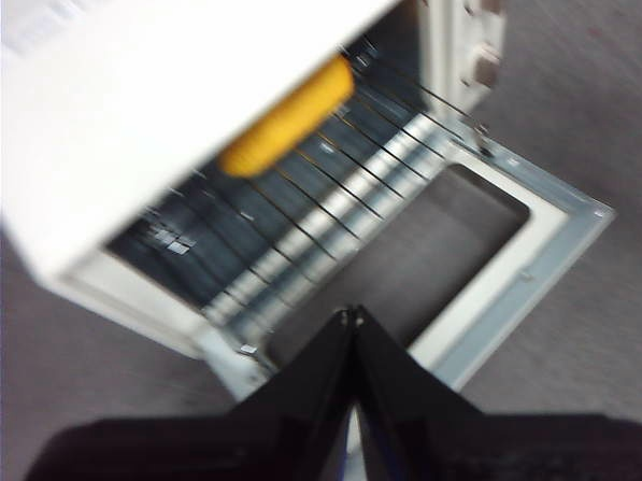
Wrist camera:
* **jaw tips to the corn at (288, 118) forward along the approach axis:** 0.253 metres
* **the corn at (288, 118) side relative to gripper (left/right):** left
